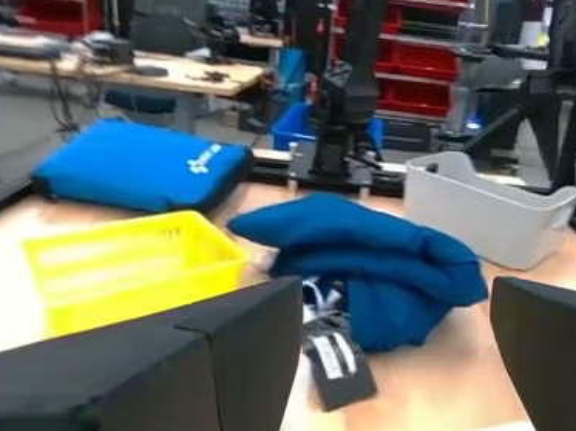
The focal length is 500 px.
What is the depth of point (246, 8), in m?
3.739
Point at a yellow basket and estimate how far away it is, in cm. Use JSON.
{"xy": [130, 268], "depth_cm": 45.1}
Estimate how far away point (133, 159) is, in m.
0.593
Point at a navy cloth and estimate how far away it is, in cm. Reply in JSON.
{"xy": [408, 271], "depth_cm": 39.1}
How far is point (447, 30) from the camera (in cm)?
377.7
